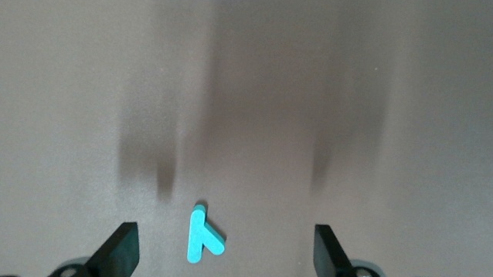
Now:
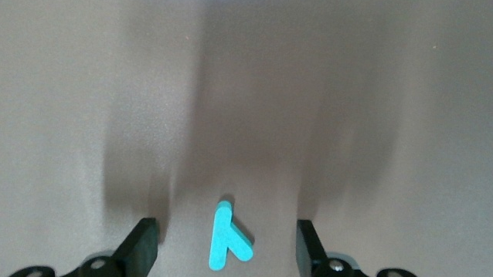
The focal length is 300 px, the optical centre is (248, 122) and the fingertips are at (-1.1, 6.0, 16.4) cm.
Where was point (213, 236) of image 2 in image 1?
[190, 234]
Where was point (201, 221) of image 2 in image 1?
[180, 222]
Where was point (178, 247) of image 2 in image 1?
[162, 244]
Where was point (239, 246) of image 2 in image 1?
[213, 242]
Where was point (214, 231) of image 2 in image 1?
[190, 230]
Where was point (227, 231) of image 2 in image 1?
[201, 230]
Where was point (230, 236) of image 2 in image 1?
[204, 234]
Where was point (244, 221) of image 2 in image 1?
[217, 220]
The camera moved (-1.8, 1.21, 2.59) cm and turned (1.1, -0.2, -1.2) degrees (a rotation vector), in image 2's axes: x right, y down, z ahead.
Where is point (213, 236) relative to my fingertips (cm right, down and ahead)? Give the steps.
Match in image 1: (190, 234)
Lens distortion: small
Corrected for the turn = (190, 234) rotated by (-1.1, 0.2, 1.2) degrees = (188, 239)
Disparity in x = 188 − 213 = -25 px
Pixels from centre = 188 − 248 = -60 px
Depth = (focal length × move right − pixels from centre × move ahead) ÷ disparity = (300 × (-1.8) − (-60) × 2.59) ÷ (-25) = (-540 − (-155.4)) ÷ (-25) = -384.6 ÷ (-25) = 15.4 cm
Right of the camera = (x − centre x) × depth ÷ focal length = (213 − 248) × 15.4 ÷ 300 = -1.8 cm
Down from the camera = (y − centre y) × depth ÷ focal length = (236 − 122) × 15.4 ÷ 300 = 5.9 cm
Offset = (right, down, depth) − fingertips = (-1.8, 5.9, 15.4) − (-1.1, 6.0, 16.4) = (-0.7, -0.1, -1.0) cm
Is that point where the fingertips would close? yes
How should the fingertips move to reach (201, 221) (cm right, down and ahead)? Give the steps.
Match in image 1: (180, 222)
Lens distortion: small
Corrected for the turn = (180, 222) rotated by (-1.1, 0.2, 1.2) degrees = (179, 227)
Disparity in x = 179 − 201 = -22 px
Pixels from centre = 179 − 248 = -69 px
Depth = (focal length × move right − pixels from centre × move ahead) ÷ disparity = (300 × (-1.8) − (-69) × 2.59) ÷ (-22) = (-540 − (-178.71)) ÷ (-22) = -361.29 ÷ (-22) = 16.4 cm
Right of the camera = (x − centre x) × depth ÷ focal length = (201 − 248) × 16.4 ÷ 300 = -2.6 cm
Down from the camera = (y − centre y) × depth ÷ focal length = (221 − 122) × 16.4 ÷ 300 = 5.4 cm
Offset = (right, down, depth) − fingertips = (-2.6, 5.4, 16.4) − (-1.1, 6.0, 16.4) = (-1.5, -0.6, 0.0) cm
Is that point where the fingertips would close? yes
